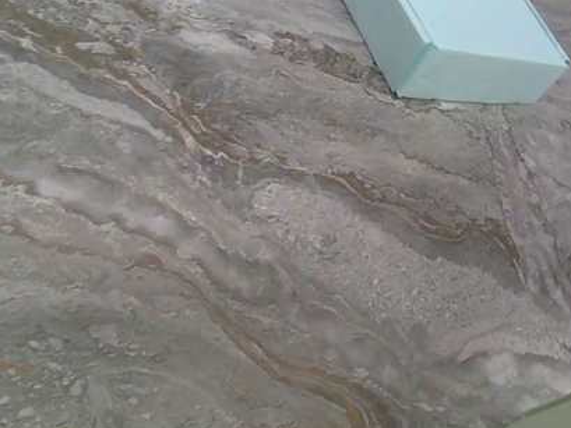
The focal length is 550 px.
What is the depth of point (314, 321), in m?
0.238
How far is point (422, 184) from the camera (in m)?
0.320
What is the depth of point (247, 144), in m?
0.269
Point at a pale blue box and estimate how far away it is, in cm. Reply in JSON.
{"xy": [450, 27], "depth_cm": 34.3}
